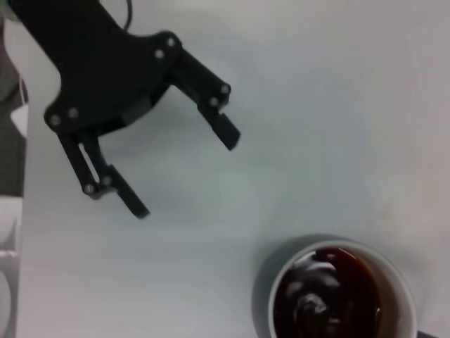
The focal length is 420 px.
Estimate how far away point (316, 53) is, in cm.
35.3
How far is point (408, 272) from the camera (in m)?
0.316
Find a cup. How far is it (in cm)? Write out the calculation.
Position in the image: (281, 282)
Endpoints: (271, 289), (406, 289)
Span in pixels = 406 − 271 = 135 px
Physical span ≈ 9.2 cm
Distance from the camera = focal length × physical span / span in pixels = 420 × 9.2 / 135 = 28.6 cm
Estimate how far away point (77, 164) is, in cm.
23.2
